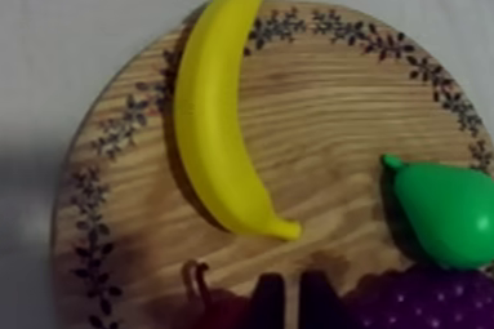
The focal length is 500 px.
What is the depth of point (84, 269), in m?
0.26
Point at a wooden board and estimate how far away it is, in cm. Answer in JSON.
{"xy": [352, 98], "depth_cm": 33.9}
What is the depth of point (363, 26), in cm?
33.6
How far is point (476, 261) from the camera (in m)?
0.31
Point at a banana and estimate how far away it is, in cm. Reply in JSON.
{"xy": [223, 177], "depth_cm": 26.6}
